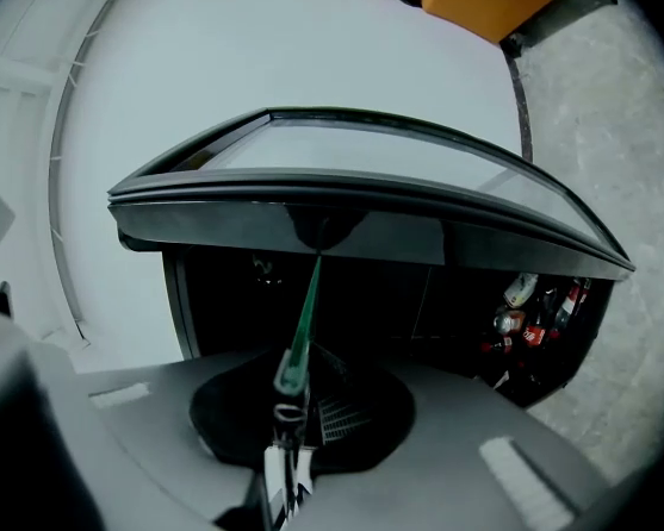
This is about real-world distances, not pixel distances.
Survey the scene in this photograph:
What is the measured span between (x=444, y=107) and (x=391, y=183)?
619mm

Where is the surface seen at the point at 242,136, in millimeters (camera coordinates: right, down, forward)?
(-123, -184, 201)

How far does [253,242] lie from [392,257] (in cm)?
9.0

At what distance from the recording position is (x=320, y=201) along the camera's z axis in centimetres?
8.9

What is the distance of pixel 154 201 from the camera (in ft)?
0.267

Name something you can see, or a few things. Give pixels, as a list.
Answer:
- shelf [378,303]

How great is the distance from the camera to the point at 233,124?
7.17 inches

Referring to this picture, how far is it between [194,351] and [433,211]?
10.61 inches

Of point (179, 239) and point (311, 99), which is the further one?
point (311, 99)

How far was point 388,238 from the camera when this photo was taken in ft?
0.340

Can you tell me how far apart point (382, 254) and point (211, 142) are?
0.693 ft

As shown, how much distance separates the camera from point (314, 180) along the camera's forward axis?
0.282 ft

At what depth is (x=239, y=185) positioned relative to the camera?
0.274 ft

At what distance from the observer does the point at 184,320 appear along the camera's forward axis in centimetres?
15.7

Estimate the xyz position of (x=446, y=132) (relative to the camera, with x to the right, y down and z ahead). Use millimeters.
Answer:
(247, -272, 294)

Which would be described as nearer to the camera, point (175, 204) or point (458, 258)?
point (175, 204)

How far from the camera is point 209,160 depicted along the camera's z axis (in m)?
0.148

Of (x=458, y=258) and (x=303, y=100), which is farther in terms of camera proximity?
(x=303, y=100)
